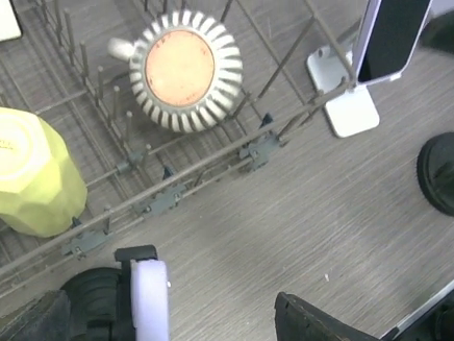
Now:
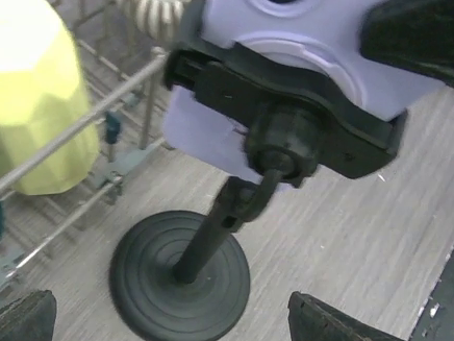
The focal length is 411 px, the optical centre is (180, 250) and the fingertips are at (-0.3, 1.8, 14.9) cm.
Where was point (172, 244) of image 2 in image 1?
[100, 300]
